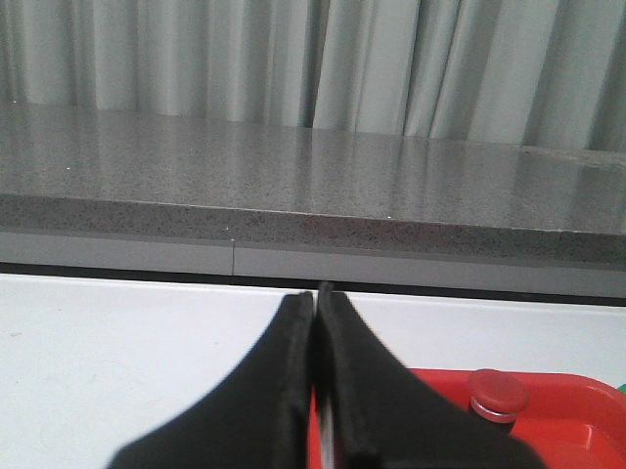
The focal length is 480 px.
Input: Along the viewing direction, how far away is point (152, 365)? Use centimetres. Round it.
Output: 42 centimetres
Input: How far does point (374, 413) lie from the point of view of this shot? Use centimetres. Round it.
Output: 7 centimetres
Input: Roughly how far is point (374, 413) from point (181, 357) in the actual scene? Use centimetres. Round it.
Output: 41 centimetres
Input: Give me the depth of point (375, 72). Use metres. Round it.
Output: 1.15 metres
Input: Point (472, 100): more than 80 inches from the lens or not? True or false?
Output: False
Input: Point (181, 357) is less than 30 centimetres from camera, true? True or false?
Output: False
